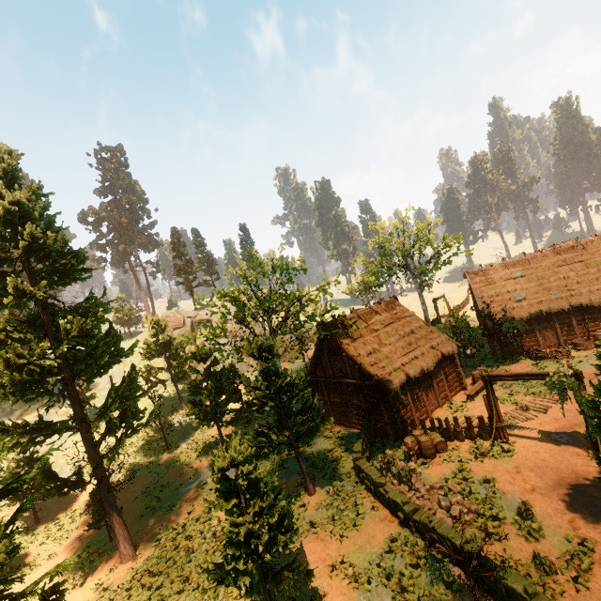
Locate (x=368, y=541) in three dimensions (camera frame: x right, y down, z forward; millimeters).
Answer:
(2687, 9506, 11859)

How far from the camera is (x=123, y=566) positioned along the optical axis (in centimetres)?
1648

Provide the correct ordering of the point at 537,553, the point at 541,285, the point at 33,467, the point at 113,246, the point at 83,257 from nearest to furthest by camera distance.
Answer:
1. the point at 33,467
2. the point at 537,553
3. the point at 83,257
4. the point at 541,285
5. the point at 113,246

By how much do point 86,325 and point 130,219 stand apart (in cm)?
6241

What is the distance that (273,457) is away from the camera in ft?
68.5

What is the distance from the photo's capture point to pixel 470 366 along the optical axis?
27.0 metres

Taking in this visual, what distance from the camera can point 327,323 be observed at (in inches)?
850

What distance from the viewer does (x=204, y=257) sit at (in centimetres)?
6606

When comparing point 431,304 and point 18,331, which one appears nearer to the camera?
point 18,331

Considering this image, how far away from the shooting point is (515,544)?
1003 cm

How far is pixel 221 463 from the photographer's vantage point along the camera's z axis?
9.48 m

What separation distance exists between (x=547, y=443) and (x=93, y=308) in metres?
24.5

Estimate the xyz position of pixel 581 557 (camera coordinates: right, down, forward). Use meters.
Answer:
(8.62, 7.87, 9.21)

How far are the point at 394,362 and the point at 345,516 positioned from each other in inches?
365

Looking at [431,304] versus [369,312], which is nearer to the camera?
[369,312]

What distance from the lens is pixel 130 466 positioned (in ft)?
89.9

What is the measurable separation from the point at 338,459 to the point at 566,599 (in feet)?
36.3

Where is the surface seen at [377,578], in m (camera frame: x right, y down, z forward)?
(2.63, 9.44, 10.19)

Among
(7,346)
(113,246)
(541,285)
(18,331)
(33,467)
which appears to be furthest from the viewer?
(113,246)

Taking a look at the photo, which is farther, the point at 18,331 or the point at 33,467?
the point at 18,331

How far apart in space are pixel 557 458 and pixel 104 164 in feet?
277

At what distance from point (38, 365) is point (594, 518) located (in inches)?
948

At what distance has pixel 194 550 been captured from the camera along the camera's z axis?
14.9 metres
